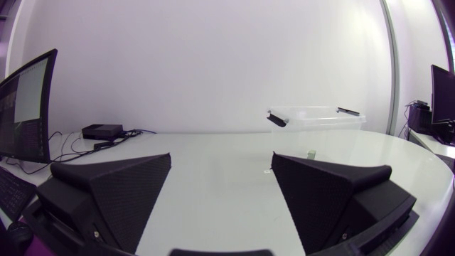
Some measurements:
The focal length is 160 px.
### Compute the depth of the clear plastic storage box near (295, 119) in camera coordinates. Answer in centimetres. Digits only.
34.0

